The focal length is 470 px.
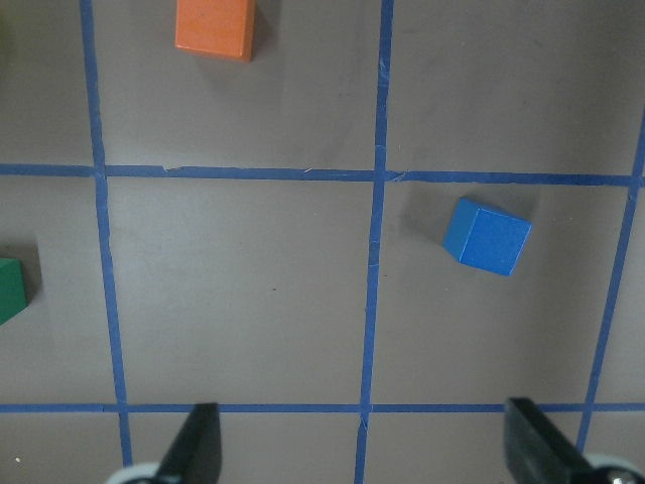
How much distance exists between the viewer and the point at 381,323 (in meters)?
0.457

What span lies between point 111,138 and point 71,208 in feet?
0.243

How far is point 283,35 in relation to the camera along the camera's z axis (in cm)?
38.5

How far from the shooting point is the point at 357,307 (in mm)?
452

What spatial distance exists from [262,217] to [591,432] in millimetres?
417

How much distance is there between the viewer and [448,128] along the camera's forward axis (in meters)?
0.410

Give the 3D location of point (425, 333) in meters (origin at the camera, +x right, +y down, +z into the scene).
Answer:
(0.100, 0.090, 0.462)

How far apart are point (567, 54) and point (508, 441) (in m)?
0.369

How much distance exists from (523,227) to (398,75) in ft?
0.537

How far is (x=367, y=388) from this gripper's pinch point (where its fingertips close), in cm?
33.1

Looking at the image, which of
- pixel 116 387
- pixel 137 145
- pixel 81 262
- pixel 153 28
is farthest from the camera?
pixel 116 387

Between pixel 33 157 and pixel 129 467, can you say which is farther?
pixel 129 467

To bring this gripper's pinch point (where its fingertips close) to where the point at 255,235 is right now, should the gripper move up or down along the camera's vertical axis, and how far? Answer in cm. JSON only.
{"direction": "up", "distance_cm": 6.4}

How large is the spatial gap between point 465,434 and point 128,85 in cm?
46.9

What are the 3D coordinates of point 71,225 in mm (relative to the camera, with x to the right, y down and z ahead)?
(-228, -15, 421)

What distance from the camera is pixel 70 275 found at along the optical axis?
43.4cm

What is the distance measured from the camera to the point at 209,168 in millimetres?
412

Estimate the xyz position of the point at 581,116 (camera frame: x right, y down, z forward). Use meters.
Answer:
(0.225, -0.110, 0.411)

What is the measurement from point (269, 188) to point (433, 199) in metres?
0.149

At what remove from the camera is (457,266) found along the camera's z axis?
445 mm

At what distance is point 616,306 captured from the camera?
0.462 meters

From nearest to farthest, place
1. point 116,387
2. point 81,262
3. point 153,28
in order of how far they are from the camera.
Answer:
point 153,28 → point 81,262 → point 116,387

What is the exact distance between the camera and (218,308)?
447 millimetres

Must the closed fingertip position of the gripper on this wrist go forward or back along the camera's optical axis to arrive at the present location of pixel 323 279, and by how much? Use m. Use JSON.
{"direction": "forward", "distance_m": 0.283}

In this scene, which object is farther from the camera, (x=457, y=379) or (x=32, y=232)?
(x=457, y=379)

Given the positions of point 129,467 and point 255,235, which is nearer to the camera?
point 255,235

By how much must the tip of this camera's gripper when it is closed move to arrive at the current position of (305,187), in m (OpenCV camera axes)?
(-0.029, -0.107, 0.259)
